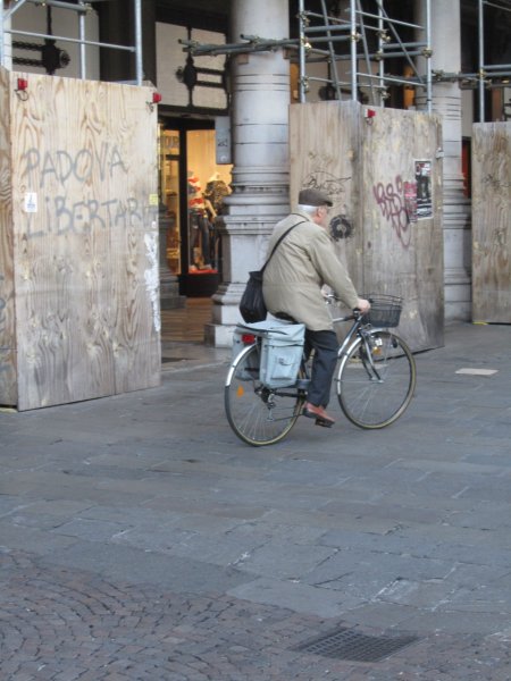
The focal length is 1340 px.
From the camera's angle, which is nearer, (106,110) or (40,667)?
(40,667)

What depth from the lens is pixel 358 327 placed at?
919 centimetres

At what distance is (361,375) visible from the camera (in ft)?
30.3

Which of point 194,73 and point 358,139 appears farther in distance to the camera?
point 194,73

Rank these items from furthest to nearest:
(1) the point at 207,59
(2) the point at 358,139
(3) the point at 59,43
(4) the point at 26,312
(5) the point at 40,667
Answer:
(1) the point at 207,59 > (3) the point at 59,43 > (2) the point at 358,139 > (4) the point at 26,312 > (5) the point at 40,667

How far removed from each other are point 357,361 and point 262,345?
89 cm

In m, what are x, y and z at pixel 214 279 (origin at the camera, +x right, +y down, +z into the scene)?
(-0.64, -0.94, 20.69)

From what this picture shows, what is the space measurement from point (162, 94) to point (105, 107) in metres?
7.64

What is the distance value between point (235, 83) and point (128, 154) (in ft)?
12.3

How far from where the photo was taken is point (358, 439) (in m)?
9.01

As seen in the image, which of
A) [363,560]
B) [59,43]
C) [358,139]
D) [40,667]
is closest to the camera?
[40,667]

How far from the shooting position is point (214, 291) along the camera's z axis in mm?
20641

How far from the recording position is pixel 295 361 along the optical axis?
8680mm

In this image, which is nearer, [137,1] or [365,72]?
[137,1]

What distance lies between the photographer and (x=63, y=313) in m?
10.3

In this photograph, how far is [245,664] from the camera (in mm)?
4754

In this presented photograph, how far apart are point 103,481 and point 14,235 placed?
2.79 m

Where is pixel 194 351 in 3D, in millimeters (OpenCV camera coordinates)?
(-629, 112, 13891)

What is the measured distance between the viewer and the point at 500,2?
70.4ft

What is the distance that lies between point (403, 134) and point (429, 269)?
148 cm

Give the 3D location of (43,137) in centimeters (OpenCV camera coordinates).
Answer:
(-158, -152, 1002)

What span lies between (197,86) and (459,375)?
7.97 meters

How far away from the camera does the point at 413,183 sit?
13508 mm
